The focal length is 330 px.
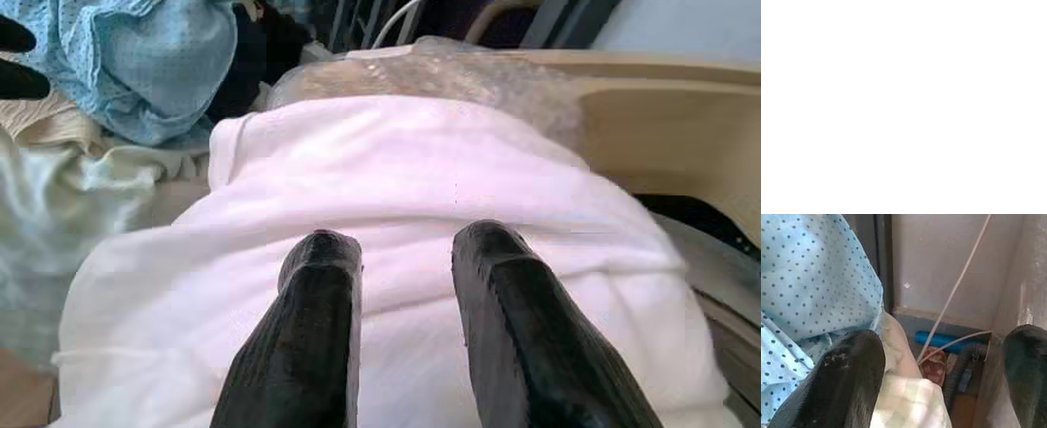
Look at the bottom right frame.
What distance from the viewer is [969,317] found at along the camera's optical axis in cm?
91.0

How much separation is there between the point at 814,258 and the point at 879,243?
0.634 m

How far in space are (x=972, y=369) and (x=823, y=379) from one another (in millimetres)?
903

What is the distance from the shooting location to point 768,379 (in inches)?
7.07

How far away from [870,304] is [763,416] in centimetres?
10.2

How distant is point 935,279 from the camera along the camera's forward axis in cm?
87.5

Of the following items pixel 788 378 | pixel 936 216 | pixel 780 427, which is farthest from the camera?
pixel 936 216

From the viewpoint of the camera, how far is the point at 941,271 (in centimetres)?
85.8

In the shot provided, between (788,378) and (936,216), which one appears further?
(936,216)

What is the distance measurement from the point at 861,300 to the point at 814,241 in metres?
0.053

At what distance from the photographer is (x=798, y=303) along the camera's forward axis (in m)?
0.195

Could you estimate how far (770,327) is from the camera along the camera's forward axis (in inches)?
6.89

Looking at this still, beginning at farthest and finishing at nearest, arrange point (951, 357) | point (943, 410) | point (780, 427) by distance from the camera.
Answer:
point (951, 357) > point (943, 410) > point (780, 427)

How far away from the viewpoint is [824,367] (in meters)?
0.075

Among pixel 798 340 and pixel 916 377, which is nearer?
pixel 798 340

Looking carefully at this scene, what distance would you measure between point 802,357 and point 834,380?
4.76 inches

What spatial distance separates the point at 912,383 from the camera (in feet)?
0.770

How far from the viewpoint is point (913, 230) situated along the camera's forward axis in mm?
817

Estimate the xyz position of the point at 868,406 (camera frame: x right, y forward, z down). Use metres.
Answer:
(-0.010, 0.089, 0.023)

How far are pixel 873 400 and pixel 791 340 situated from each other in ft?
0.317

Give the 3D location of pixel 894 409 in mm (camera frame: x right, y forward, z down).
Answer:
(-6, 220, 59)

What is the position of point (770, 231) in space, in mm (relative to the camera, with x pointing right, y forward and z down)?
(-78, 195, -52)

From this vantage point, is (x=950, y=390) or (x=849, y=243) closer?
(x=849, y=243)
